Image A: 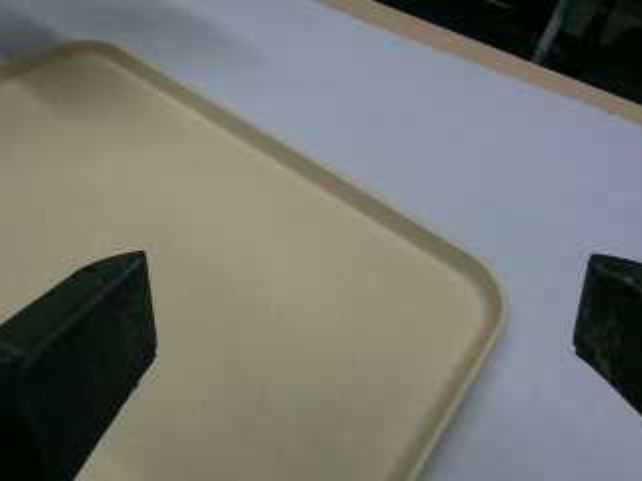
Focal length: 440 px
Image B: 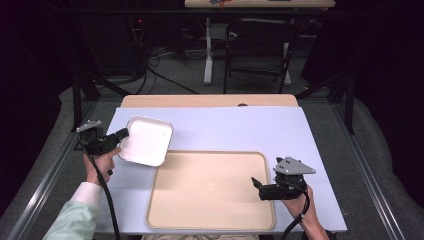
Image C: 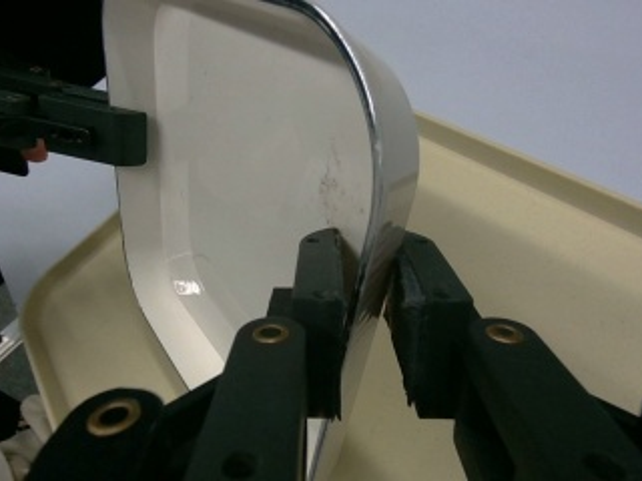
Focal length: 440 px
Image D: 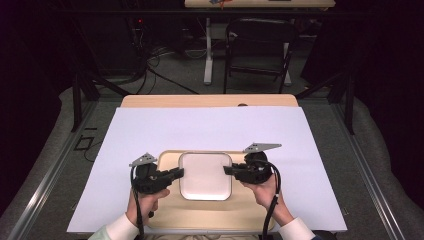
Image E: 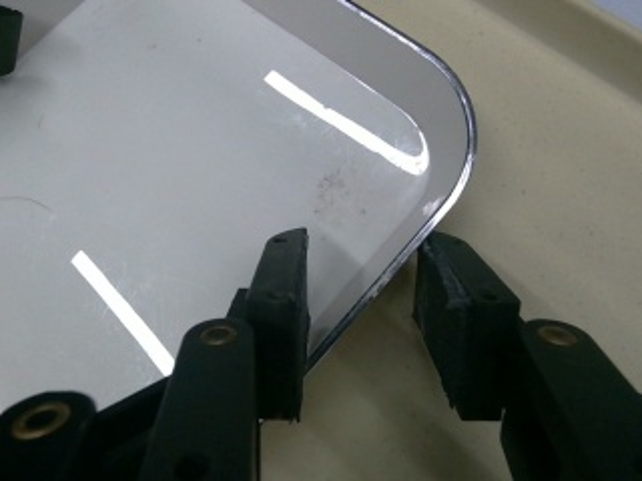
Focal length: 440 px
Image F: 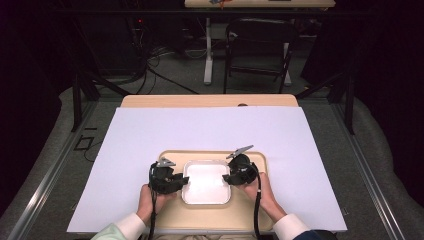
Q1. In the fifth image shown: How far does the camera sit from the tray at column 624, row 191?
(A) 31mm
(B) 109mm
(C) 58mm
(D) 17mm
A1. (B) 109mm

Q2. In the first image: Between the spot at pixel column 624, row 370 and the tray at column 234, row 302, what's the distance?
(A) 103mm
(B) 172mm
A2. (B) 172mm

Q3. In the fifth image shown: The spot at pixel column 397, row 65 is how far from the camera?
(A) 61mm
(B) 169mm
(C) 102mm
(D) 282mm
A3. (C) 102mm

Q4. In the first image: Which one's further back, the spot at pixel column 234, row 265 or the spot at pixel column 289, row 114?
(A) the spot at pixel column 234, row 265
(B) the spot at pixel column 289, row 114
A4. (B) the spot at pixel column 289, row 114

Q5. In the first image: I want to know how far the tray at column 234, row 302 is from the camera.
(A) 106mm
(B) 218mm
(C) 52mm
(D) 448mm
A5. (B) 218mm

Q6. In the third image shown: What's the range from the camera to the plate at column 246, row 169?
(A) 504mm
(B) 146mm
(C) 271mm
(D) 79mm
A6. (B) 146mm

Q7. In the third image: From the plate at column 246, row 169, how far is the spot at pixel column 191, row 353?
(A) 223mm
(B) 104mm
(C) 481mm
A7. (B) 104mm

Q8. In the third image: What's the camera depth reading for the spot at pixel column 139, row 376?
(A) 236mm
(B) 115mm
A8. (A) 236mm

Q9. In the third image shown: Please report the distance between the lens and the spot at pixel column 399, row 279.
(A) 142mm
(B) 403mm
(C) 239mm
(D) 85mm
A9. (D) 85mm

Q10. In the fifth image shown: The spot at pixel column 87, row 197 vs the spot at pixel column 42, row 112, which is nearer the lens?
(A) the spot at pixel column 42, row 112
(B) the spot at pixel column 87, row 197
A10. (B) the spot at pixel column 87, row 197

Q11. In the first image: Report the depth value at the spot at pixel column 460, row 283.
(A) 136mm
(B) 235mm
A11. (B) 235mm

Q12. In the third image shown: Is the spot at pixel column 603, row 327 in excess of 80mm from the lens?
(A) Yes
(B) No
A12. (A) Yes

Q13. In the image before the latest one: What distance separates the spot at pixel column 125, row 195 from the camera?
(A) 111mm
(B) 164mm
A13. (A) 111mm

